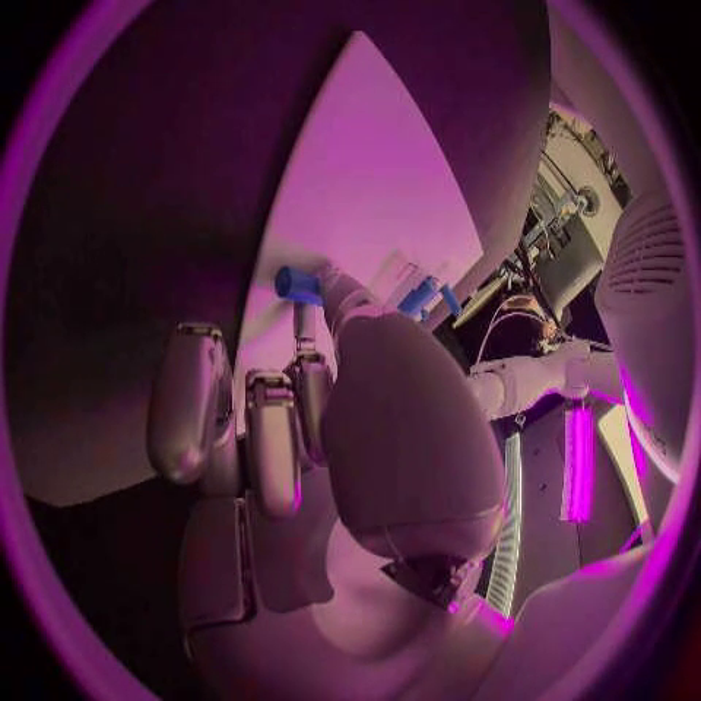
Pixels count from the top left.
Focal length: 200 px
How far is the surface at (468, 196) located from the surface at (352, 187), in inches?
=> Just about 5.0in.
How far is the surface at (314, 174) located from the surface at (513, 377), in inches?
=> Just about 19.4in.
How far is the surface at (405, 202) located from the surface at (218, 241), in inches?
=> Just about 4.3in.
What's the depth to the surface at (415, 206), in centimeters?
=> Depth: 11.6cm.
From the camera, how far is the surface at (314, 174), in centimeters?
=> About 7.1cm.
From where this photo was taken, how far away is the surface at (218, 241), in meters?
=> 0.074m, roughly.
